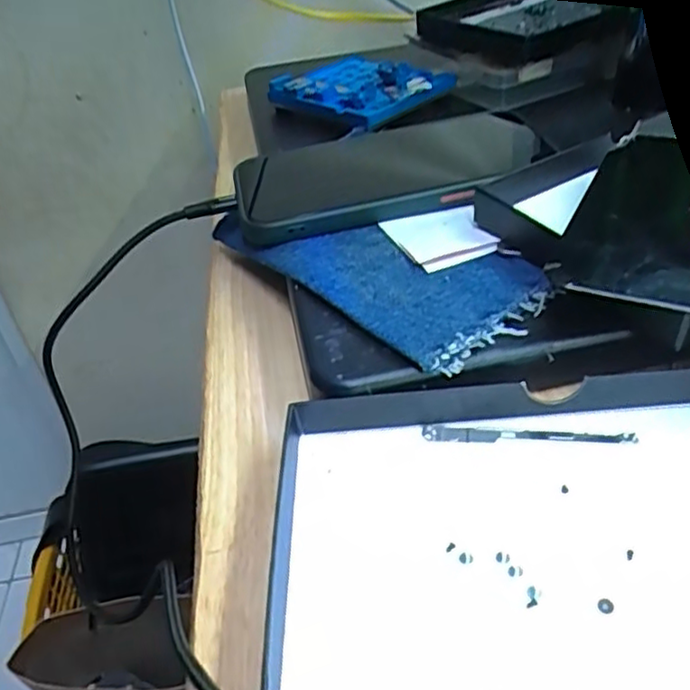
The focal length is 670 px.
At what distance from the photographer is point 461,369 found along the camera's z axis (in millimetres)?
221

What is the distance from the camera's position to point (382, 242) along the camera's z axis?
279mm

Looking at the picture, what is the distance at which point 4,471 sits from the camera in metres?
1.04

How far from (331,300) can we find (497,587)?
11.5 cm

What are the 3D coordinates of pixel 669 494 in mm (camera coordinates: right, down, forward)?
(96, 44, 198)

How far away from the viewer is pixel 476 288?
0.818 ft

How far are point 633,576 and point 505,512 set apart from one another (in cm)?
3.8

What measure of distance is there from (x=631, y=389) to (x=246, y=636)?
0.14 m

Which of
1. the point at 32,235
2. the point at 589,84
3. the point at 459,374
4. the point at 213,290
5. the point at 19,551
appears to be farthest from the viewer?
the point at 19,551

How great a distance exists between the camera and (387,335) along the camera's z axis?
230 millimetres

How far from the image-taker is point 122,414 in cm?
87.3

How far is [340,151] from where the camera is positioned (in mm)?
350

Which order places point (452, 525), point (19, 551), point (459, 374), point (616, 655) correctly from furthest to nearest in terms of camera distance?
point (19, 551) → point (459, 374) → point (452, 525) → point (616, 655)

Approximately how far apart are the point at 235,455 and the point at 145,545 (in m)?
0.70

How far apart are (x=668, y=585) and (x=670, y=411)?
0.06m

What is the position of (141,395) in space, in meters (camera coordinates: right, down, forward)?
(-0.262, 0.064, 0.861)

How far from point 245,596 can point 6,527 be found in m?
1.07

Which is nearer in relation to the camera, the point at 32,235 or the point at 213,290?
the point at 213,290

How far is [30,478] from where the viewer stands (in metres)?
1.04

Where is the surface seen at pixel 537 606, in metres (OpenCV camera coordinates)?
(0.050, 0.068, 0.175)

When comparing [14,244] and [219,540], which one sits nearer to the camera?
[219,540]

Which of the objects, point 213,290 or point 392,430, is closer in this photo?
point 392,430

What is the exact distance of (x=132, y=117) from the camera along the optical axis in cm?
59.4
